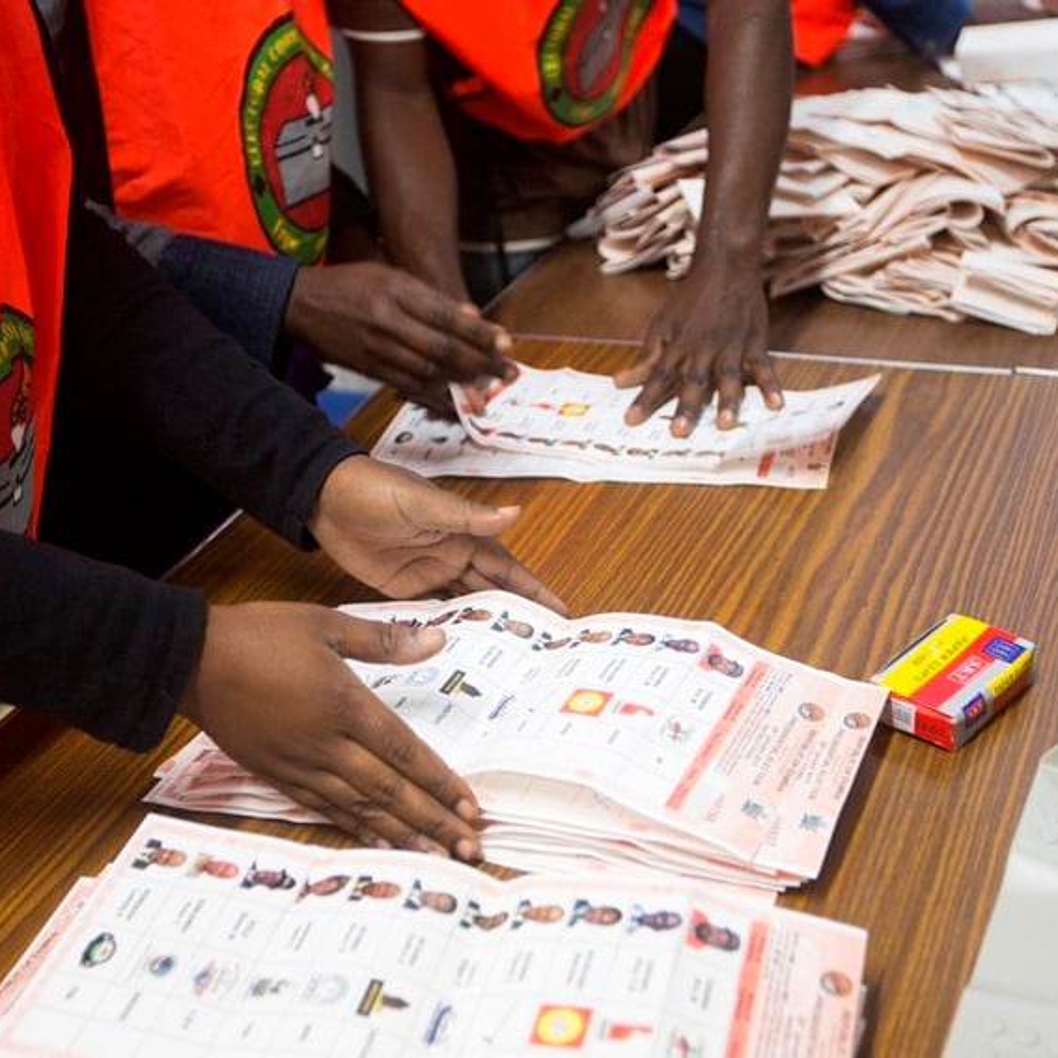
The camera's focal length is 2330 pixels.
Q1. distance camera the folded ballot paper near (605, 743)
(A) 99cm
(B) 42cm
(C) 27cm
(D) 64cm
A1. (A)

Q2. Next: overall length of the folded ballot paper near (605, 743).
(A) 107cm
(B) 16cm
(C) 30cm
(D) 57cm
A2. (C)

